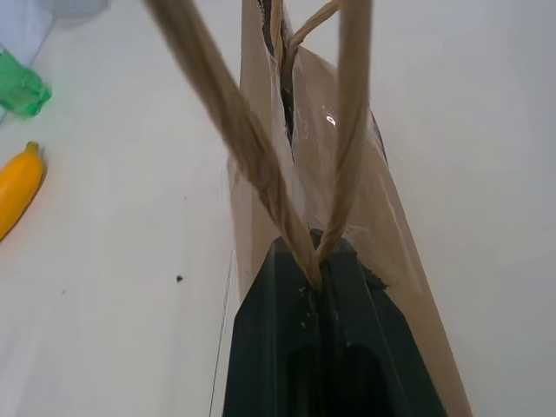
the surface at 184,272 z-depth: 10.6 in
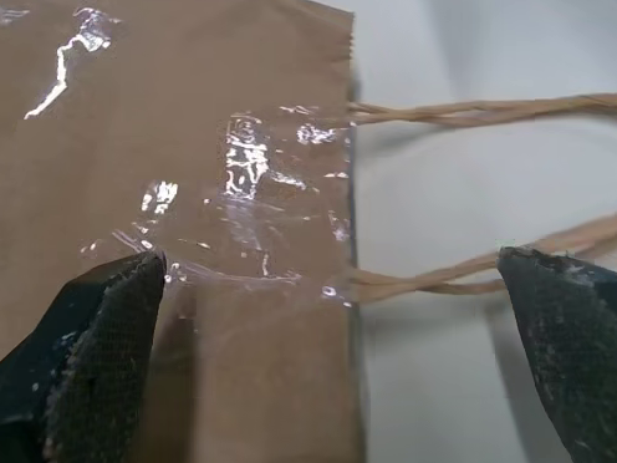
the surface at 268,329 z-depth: 4.1 in
